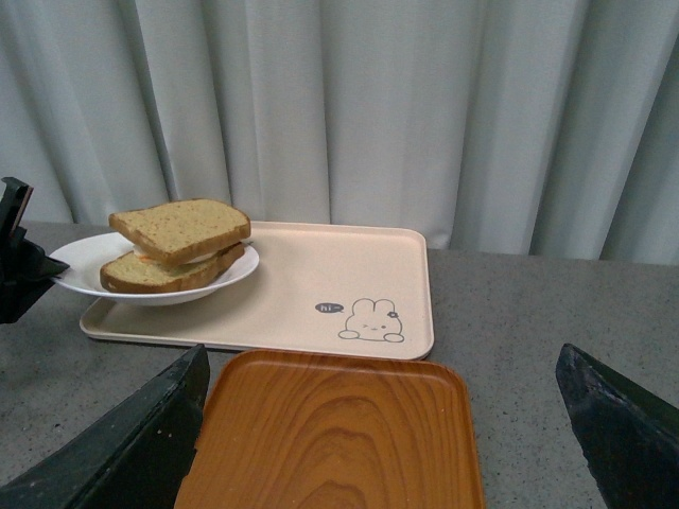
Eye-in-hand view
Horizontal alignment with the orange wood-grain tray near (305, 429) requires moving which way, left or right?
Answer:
left
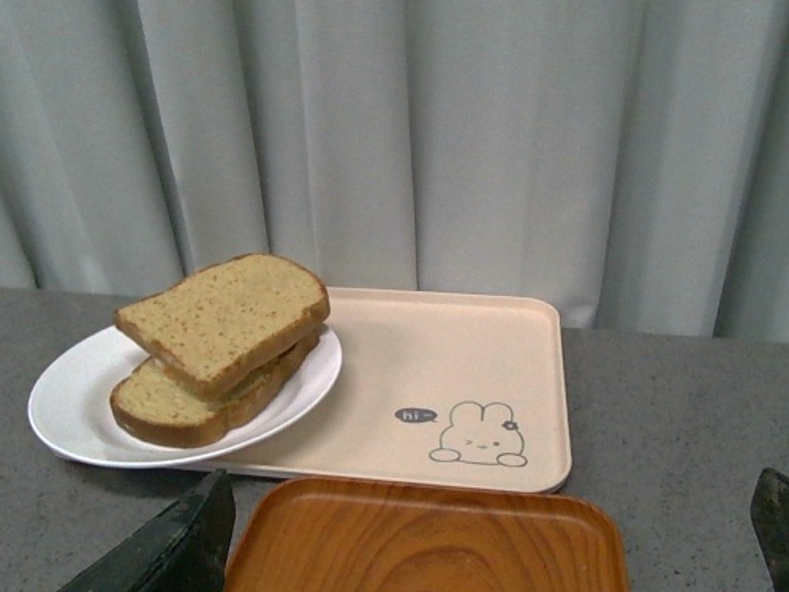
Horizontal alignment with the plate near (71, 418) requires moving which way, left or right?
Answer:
left
